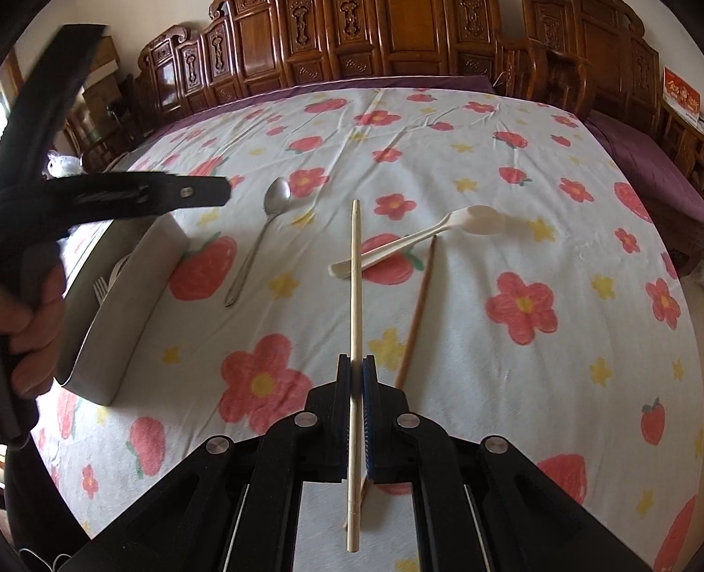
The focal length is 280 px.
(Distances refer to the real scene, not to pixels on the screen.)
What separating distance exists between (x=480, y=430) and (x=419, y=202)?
18.9 centimetres

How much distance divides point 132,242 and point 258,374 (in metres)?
0.271

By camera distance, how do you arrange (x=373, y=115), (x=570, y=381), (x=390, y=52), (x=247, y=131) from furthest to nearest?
(x=390, y=52) → (x=247, y=131) → (x=373, y=115) → (x=570, y=381)

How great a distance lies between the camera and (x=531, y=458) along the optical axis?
0.366 feet

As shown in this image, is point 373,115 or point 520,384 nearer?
point 520,384

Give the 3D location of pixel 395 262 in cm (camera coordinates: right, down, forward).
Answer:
(3.2, -1.7, 20.4)

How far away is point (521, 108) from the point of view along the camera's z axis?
36.2cm

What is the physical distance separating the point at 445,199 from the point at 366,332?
14.3 centimetres

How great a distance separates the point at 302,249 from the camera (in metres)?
0.227

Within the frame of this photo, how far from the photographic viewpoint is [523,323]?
0.522ft

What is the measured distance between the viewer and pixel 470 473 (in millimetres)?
60

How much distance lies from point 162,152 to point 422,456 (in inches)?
30.50

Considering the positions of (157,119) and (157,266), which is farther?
(157,119)

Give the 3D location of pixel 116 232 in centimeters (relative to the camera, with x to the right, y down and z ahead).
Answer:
(-29.0, -6.8, 25.5)

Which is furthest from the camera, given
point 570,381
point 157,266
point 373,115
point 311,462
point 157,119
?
point 157,119

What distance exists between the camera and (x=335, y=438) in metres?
0.075

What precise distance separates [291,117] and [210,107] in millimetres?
1213

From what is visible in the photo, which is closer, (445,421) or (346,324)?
(445,421)

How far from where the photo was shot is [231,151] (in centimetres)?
39.1

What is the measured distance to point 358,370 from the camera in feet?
0.380

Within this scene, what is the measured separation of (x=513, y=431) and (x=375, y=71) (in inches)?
48.52

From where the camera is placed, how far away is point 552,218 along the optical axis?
0.206 m

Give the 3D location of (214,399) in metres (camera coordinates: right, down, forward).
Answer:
(-0.094, 0.076, 0.164)
